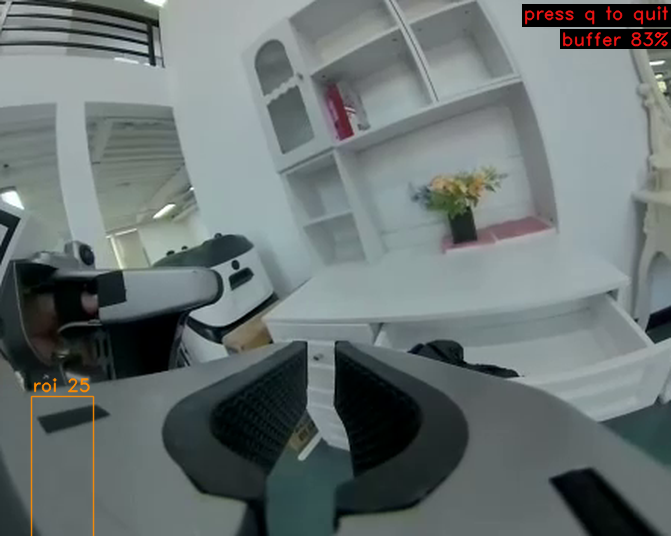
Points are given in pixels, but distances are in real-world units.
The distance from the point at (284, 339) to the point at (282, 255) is 756 mm.
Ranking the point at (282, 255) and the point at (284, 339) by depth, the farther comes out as the point at (282, 255).
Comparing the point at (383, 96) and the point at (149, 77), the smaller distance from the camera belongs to the point at (383, 96).
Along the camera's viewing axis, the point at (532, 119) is 499 mm out.
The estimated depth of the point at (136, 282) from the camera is 118 mm.
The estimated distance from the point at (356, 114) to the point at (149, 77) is 1947 mm.
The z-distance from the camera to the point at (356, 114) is 782 mm.
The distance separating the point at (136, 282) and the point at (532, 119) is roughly 967 mm.
